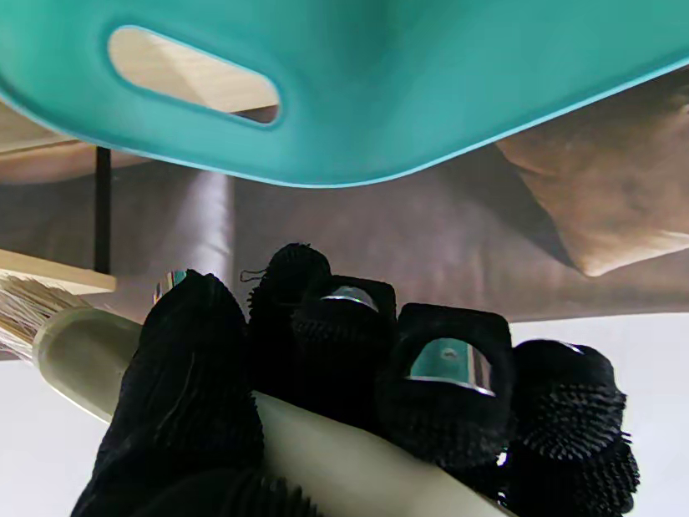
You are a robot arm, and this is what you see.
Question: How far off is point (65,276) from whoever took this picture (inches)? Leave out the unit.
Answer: 12.8

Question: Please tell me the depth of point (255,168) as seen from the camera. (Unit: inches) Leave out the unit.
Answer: 7.7

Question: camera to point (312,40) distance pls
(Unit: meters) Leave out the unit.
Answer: 0.204

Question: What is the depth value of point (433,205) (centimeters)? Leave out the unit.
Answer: 36.8

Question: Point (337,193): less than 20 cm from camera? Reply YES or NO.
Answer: NO.

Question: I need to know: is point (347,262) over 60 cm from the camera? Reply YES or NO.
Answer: NO.

